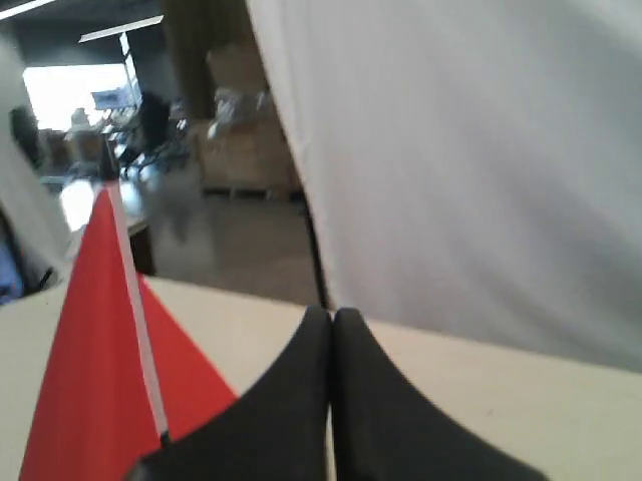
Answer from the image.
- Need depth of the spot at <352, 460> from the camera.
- Approx. 6.3 cm.
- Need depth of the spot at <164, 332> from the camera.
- Approx. 29.1 cm.
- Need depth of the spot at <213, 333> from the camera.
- Approx. 66.0 cm.
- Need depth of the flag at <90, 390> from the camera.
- Approx. 21.8 cm.
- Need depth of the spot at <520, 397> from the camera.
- Approx. 46.7 cm.
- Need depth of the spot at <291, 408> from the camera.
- Approx. 7.2 cm.
